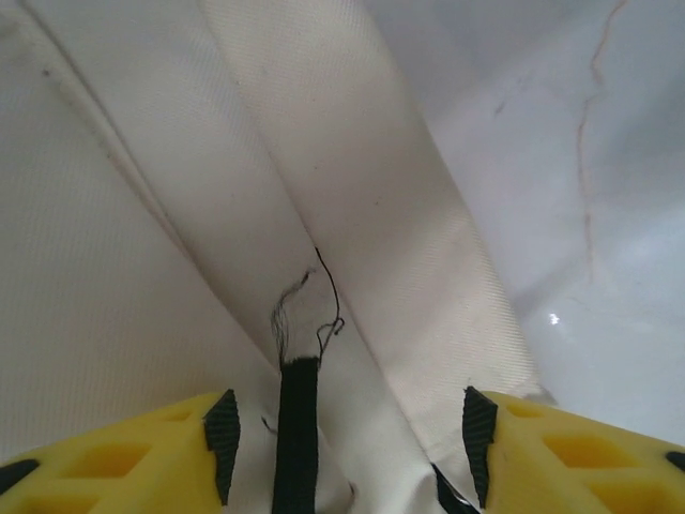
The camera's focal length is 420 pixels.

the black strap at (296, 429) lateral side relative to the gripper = left
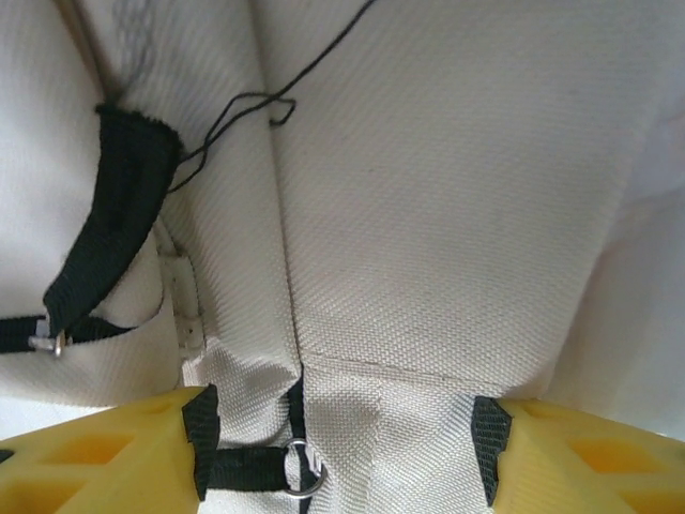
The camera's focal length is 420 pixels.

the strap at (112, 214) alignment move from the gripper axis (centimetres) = left by 4, up by 5
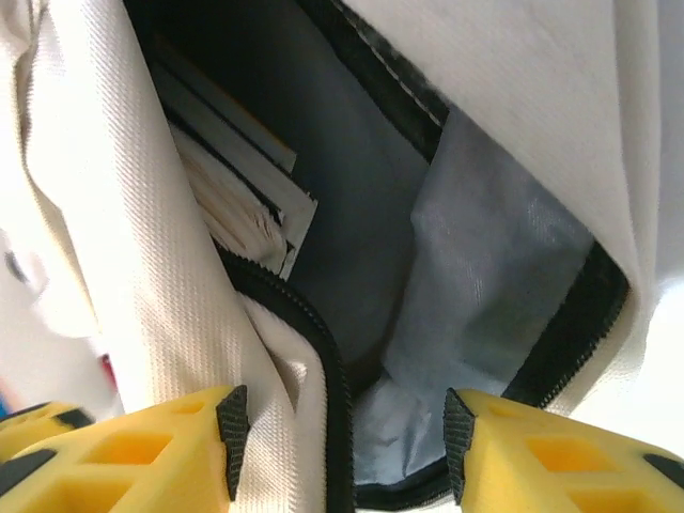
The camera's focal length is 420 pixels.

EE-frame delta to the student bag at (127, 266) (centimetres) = left by 5, up by 3, forward by 1
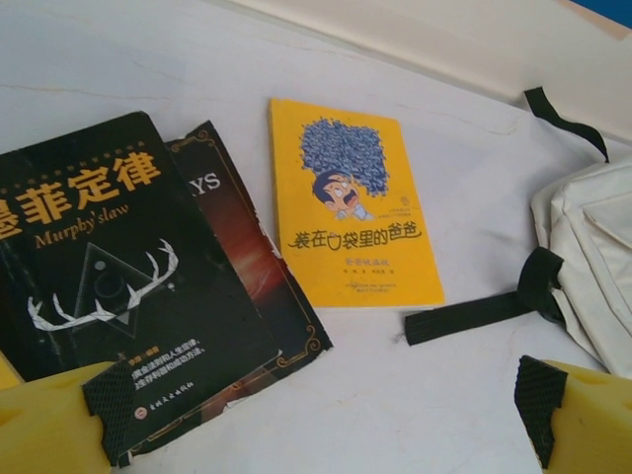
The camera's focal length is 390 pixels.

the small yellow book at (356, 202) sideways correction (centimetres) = right by 3
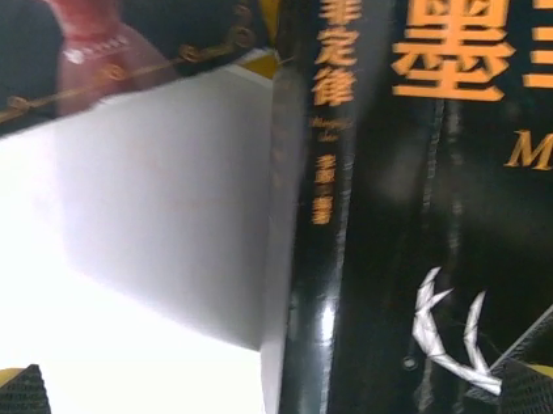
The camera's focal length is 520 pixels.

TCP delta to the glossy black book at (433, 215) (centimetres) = right by 4, up by 2, forward by 4
